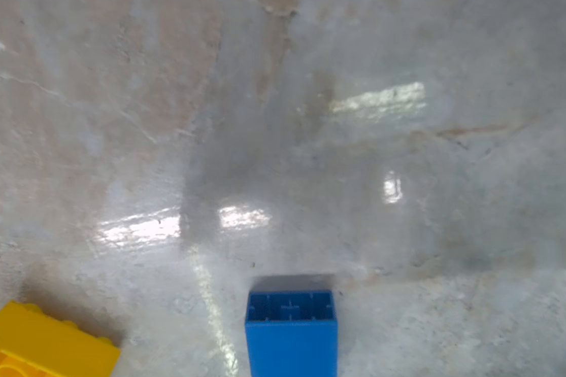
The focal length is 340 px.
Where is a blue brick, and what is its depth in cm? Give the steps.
Pixel: (290, 352)
Edges: (247, 346), (337, 346)
Apparent size = 337 - 247 = 90 px
True size ≈ 3.1 cm
Depth = focal length · true size / apparent size = 340 · 3.1 / 90 = 11.7 cm
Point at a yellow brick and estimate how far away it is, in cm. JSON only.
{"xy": [40, 362], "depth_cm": 12.4}
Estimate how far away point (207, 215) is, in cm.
11.8
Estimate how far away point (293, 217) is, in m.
0.116
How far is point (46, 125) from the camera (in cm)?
10.9
